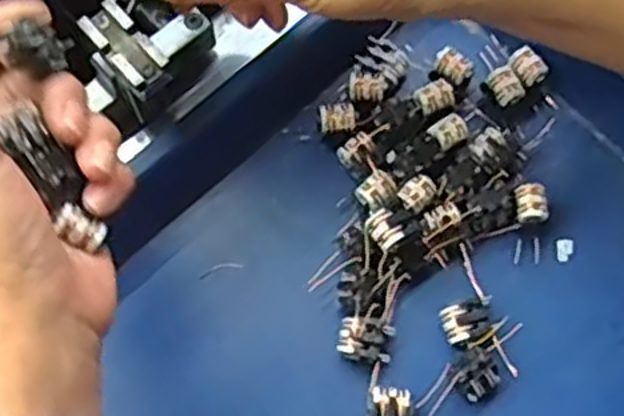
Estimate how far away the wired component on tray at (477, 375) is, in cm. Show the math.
Edges: (477, 346), (477, 404)
True size ≈ 2.6 cm
Size in the image = 404 - 346 = 58 px
Focal length ≈ 860 px
Distance from the camera = focal length · true size / size in the image = 860 · 2.6 / 58 = 38.6 cm
